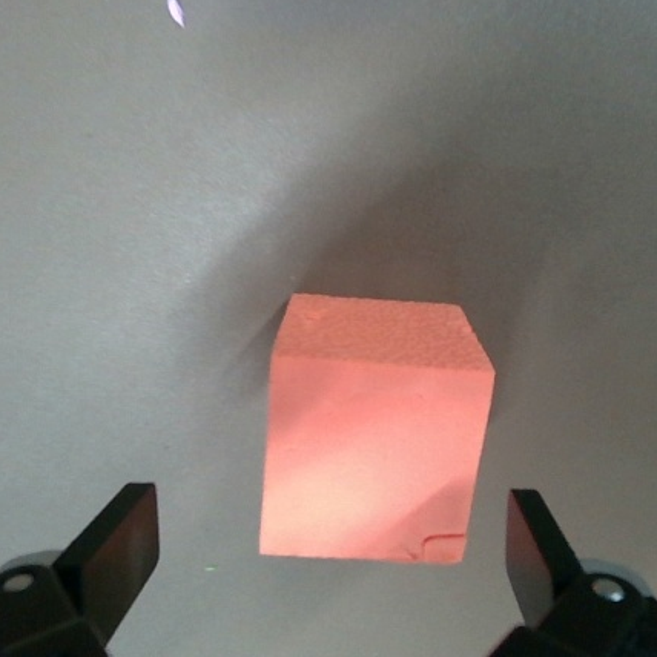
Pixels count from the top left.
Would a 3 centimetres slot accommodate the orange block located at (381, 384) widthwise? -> No.
